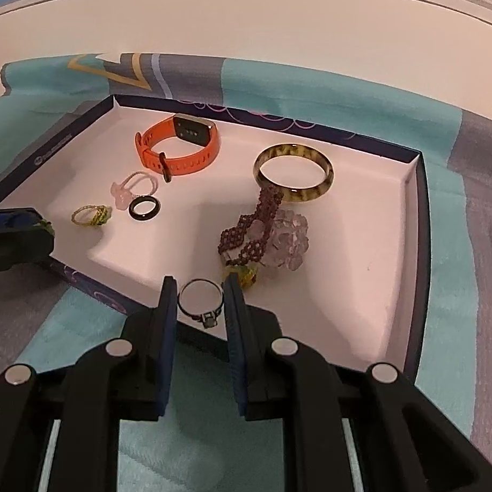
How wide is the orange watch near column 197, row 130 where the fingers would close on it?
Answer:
The orange watch near column 197, row 130: about 6.8 cm.
